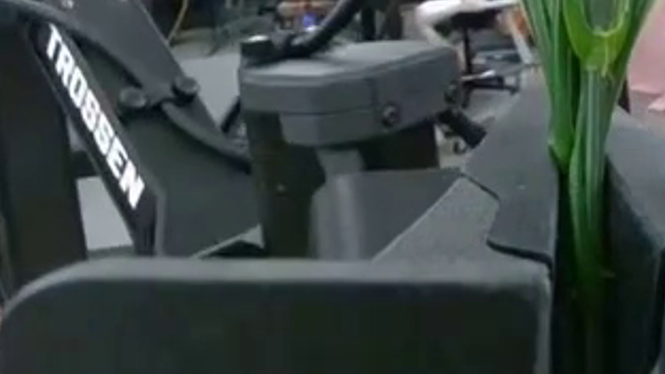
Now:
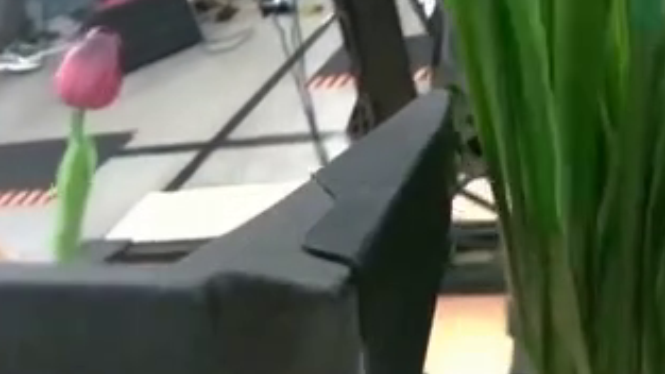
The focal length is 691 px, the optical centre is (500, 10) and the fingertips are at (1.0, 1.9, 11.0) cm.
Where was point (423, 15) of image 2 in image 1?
[127, 208]
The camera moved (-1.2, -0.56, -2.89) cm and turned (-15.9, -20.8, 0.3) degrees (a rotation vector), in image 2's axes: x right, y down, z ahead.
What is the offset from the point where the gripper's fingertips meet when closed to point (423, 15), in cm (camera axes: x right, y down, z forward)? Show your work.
In image 1: (127, 208)
Lens distortion: too large to triangulate
Depth by eye ≈ 33.9 cm
Right of the camera = (x - centre x) × depth / focal length = (423 - 500) × 33.9 / 691 = -3.8 cm
Down from the camera = (y - centre y) × depth / focal length = (15 - 10) × 33.9 / 691 = 0.2 cm
Offset = (right, down, depth) - fingertips = (-3.8, 0.2, 33.9) - (1.0, 1.9, 11.0) = (-4.8, -1.7, 22.9) cm
Would the fingertips close on that exact spot? no
